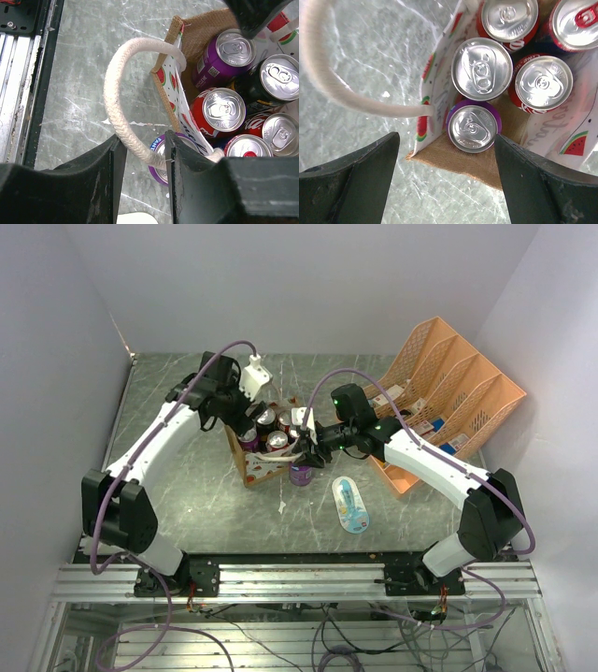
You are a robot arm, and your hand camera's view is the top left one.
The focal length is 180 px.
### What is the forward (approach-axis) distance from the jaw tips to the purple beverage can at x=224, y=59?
0.116 m

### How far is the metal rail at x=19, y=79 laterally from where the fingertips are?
left by 0.236 m

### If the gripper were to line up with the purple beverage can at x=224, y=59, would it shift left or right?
right

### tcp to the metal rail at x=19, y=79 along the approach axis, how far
0.167 m

